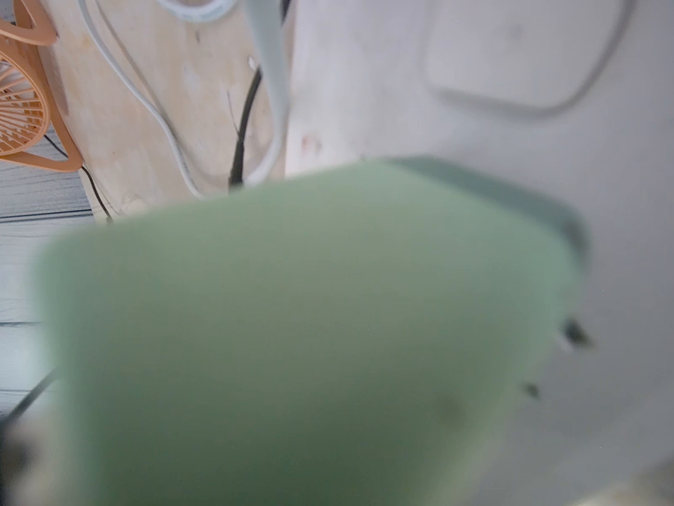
(1) I'm wondering how far the surface at (180, 61) is from the surface at (102, 138). [cm] No need to be exact.
Solution: 17 cm.
(2) Which one is more in the foreground, the surface at (485, 44) or the surface at (61, 222)?
Solution: The surface at (485, 44).
(3) what is distance of the surface at (102, 138) to the camera
[cm] No need to be exact.
Solution: 23 cm.
(4) Give the depth of the surface at (180, 61) relative to the camera. [cm] No need to be exact.
Solution: 12 cm.
(5) Which one is closer to the lens, the surface at (37, 128) or the surface at (236, 20), in this image?
Solution: The surface at (236, 20).
(6) What's the depth of the surface at (220, 76) in this frame (cm)? No need to be exact.
Solution: 11 cm.
(7) Tell me the distance between the surface at (37, 128) and the surface at (236, 20). [cm] No need to be exact.
Solution: 33 cm.
